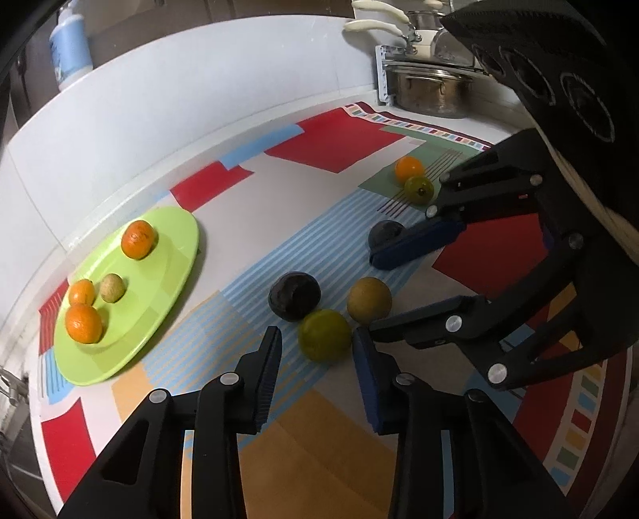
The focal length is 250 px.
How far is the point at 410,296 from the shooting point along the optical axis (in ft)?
0.48

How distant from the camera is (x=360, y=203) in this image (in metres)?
0.22

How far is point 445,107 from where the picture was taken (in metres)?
0.39

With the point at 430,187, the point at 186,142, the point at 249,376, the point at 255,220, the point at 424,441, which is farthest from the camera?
the point at 186,142

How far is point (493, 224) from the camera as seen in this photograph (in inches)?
6.95

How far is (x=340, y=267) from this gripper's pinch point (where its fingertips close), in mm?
57

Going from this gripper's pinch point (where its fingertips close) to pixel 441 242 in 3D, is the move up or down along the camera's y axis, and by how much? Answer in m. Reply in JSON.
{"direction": "up", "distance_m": 0.050}

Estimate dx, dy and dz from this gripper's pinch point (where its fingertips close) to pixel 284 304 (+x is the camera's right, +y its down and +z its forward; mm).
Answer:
(-17, -17, 1)

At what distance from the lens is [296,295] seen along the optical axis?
13.3cm

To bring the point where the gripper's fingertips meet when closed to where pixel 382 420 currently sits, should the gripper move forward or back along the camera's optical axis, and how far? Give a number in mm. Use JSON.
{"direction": "back", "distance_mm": 68}

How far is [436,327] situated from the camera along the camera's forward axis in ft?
0.29

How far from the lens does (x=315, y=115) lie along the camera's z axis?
0.40 meters

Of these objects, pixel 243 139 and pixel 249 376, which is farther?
pixel 243 139

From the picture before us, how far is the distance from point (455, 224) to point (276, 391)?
0.417 feet

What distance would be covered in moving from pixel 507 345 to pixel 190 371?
0.20 metres

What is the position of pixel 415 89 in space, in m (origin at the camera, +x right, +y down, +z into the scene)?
(0.213, -0.390, 0.387)

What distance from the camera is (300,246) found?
0.625ft

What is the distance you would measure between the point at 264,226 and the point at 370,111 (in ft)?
1.33

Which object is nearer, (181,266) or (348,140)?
(181,266)

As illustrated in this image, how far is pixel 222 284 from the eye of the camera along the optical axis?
0.18 metres

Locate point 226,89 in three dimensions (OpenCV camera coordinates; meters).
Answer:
(-0.137, -0.275, 0.278)

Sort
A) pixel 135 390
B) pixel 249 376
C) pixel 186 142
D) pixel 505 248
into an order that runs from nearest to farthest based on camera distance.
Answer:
pixel 249 376
pixel 135 390
pixel 505 248
pixel 186 142

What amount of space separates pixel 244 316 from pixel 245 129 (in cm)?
31.6

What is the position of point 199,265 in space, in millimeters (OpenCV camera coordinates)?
(-102, -5, 195)

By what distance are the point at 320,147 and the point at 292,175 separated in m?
0.09

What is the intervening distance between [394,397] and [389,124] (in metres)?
0.45
